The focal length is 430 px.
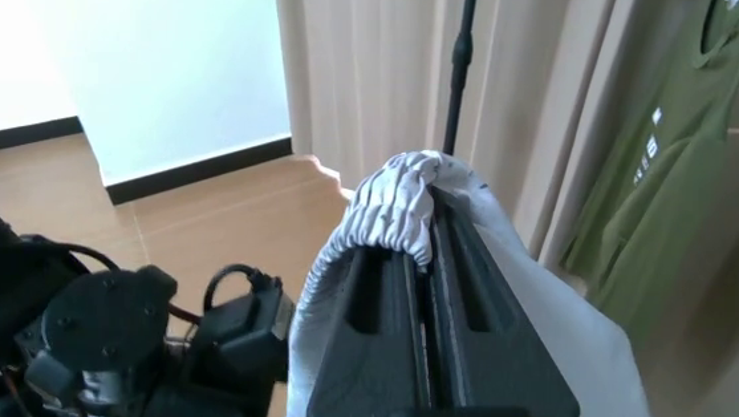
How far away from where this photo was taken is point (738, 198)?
1.979 feet

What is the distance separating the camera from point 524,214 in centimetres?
90.4

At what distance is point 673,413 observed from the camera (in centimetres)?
83.9

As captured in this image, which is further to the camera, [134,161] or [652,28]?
[134,161]

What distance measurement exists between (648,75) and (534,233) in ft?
1.208

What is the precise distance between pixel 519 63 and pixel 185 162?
1589 mm

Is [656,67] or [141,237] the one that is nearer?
[656,67]

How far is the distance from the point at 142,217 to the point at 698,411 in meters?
1.838

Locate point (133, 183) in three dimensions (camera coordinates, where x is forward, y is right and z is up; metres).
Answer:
(1.803, -0.963, 0.099)

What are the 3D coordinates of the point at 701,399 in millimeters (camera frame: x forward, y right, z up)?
(772, 616, -353)

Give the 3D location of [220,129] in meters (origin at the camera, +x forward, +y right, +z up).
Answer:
(1.965, -0.658, 0.350)

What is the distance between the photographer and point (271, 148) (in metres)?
2.061

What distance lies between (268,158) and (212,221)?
0.476 metres

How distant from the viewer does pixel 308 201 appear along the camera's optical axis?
1759 mm

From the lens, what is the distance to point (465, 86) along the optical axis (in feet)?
3.148

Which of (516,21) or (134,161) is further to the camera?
(134,161)

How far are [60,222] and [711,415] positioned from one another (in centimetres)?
206.0

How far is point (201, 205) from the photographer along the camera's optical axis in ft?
5.907

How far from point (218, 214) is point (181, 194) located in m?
0.249

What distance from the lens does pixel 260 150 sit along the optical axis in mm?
2039

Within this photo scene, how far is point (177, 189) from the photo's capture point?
1.898 m
